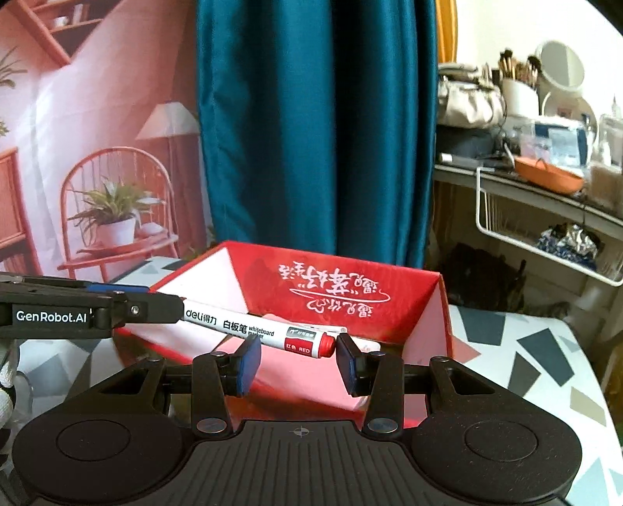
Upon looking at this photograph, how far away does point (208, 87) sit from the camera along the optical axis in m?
0.41

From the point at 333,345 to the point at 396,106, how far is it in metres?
0.42

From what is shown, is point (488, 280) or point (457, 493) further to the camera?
point (488, 280)

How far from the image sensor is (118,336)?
0.736ft

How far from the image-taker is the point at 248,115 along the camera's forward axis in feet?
1.43

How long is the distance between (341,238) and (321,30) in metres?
0.37

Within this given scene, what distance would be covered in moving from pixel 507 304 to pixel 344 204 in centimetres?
60.8

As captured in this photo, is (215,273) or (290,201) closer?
(215,273)

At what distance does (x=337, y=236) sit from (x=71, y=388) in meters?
0.51

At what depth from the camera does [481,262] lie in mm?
770

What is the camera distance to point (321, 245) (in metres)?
0.53

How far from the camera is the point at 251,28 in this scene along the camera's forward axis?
342 millimetres

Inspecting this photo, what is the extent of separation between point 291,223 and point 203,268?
0.655 feet

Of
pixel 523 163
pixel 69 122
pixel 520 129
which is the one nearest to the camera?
pixel 523 163

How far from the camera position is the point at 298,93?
1.244 ft

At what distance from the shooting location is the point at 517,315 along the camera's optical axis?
44.5cm

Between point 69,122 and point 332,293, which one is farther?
point 69,122

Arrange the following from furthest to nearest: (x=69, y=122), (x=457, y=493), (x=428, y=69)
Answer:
(x=69, y=122) → (x=428, y=69) → (x=457, y=493)

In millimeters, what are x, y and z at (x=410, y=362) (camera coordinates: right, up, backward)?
(128, -103, -304)

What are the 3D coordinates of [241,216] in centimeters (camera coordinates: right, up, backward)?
(-11.3, 11.0, -56.5)

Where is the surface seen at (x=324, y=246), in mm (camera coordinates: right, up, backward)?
(47, 47, -533)

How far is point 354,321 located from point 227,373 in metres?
0.31

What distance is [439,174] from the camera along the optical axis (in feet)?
1.67
